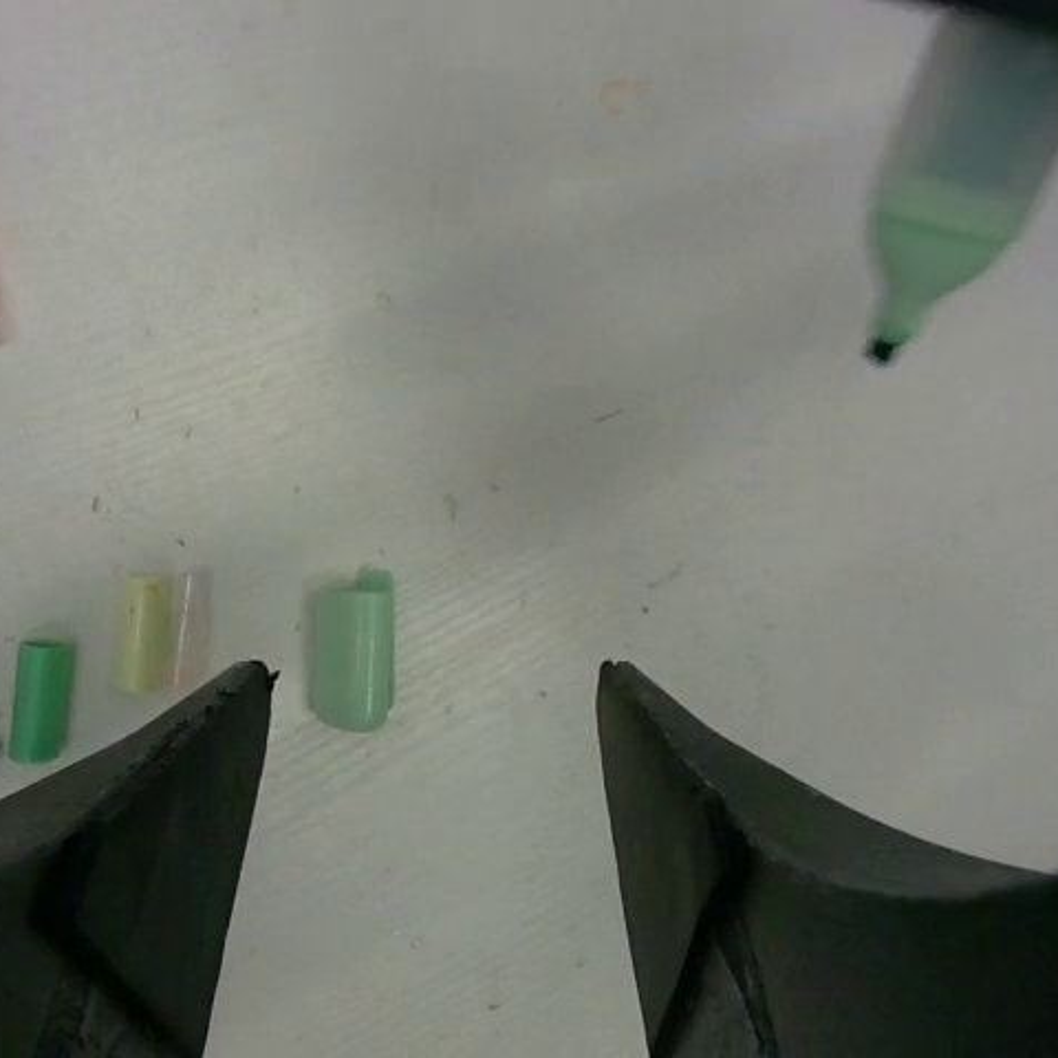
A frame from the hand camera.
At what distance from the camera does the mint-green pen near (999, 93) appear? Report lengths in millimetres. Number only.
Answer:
116
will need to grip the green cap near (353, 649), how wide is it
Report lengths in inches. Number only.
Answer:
0.9
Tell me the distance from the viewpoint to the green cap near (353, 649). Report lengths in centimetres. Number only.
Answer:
25.3
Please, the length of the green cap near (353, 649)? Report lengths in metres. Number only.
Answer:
0.043
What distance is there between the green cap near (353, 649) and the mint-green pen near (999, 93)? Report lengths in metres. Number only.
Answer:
0.199
